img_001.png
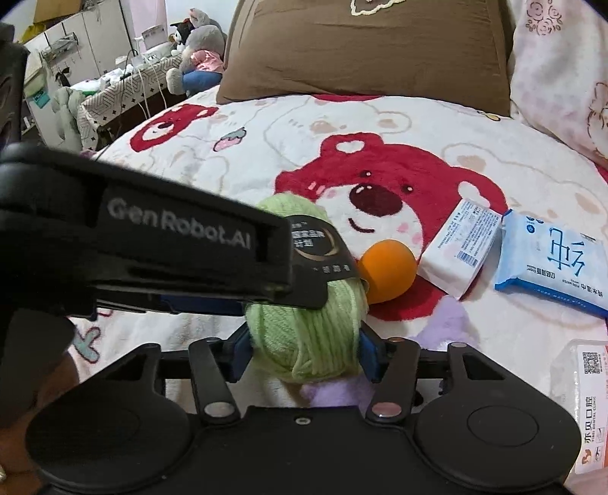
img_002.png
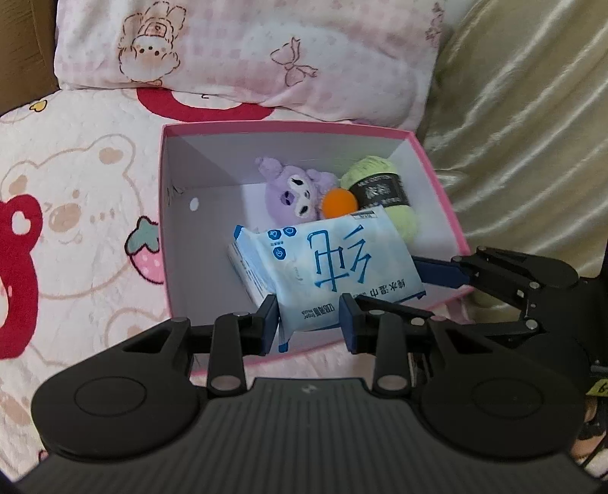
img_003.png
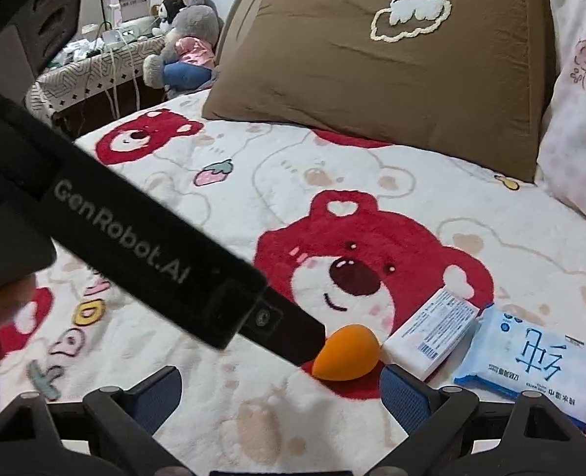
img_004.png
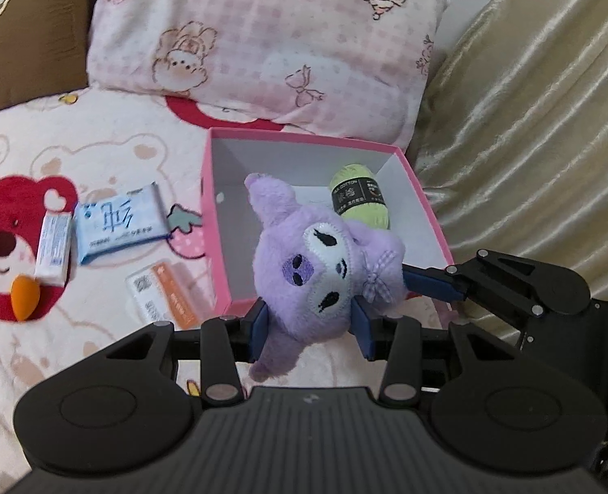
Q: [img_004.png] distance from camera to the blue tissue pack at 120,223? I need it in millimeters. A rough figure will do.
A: 321
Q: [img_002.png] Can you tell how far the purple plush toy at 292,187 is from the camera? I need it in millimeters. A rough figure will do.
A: 304
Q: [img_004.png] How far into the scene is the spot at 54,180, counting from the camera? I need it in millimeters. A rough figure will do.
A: 310
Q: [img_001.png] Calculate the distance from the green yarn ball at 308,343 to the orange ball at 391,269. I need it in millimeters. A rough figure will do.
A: 81
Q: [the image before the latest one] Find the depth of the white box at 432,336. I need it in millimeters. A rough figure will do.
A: 258
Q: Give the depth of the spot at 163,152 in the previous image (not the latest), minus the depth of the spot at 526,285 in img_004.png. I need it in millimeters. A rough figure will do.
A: 466
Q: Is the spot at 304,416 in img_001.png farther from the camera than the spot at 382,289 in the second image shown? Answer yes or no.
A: no
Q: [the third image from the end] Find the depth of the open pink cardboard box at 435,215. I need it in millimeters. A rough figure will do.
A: 304
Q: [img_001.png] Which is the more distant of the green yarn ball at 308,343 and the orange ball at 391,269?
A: orange ball
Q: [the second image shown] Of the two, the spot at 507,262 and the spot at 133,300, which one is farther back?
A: spot at 133,300
